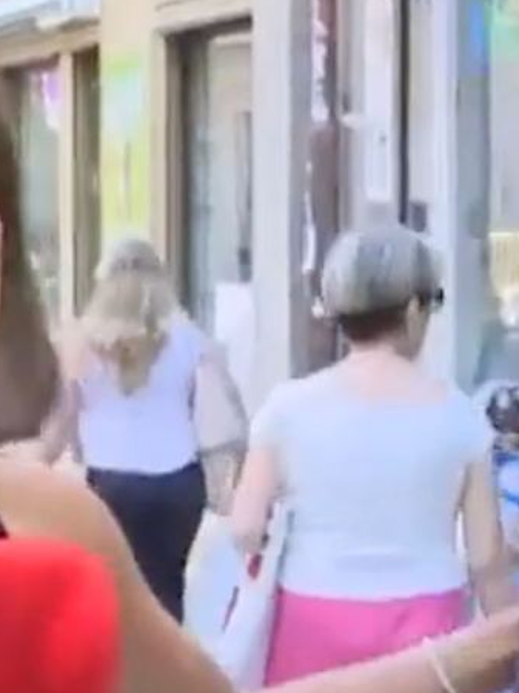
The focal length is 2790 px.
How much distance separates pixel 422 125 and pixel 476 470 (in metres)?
5.67

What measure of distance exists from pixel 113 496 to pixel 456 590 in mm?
3348

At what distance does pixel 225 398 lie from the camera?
9.33m

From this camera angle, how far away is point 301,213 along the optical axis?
12.8 meters

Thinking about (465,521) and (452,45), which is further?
(452,45)

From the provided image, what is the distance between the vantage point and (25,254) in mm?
2211

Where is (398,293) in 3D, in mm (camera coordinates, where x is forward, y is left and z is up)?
(6187, -307, 117)

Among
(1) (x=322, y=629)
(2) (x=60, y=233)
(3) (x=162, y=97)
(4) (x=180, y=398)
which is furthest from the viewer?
(2) (x=60, y=233)

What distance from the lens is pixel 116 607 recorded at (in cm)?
189

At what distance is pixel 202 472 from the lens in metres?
9.42

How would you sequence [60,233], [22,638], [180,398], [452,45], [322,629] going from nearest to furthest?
[22,638]
[322,629]
[180,398]
[452,45]
[60,233]

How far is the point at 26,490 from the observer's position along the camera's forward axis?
7.14ft

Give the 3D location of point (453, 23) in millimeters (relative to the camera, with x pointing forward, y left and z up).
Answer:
(11404, -789, 1311)

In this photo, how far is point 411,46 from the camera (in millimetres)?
11730

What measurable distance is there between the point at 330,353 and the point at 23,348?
417 inches

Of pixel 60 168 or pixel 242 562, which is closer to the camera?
pixel 242 562

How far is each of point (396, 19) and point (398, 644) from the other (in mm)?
6071

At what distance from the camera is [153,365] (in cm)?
932

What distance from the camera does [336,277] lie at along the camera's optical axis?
6310 mm

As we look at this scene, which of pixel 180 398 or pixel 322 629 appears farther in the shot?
pixel 180 398

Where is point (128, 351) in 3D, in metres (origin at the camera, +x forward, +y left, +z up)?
(9.28, 0.43, -0.02)

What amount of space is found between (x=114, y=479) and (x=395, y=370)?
3272mm

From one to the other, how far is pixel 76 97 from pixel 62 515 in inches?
641
